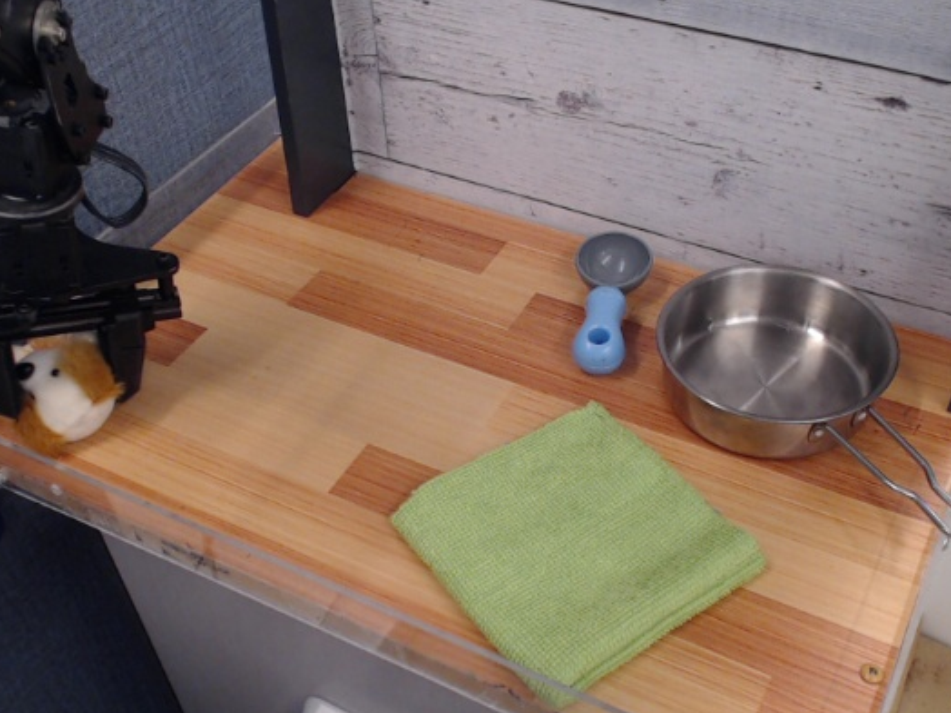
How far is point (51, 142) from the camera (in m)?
0.390
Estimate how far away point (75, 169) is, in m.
0.417
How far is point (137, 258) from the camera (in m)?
0.455
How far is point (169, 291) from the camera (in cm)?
46.5
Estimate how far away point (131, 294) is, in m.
0.455
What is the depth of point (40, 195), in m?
0.398
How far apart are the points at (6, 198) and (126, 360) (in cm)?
9.0
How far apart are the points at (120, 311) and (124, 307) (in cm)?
0.2
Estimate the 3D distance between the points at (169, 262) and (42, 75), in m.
0.105
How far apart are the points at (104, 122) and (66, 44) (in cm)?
5.1
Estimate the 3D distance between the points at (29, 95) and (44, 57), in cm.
3.5
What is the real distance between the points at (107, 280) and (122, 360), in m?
0.039
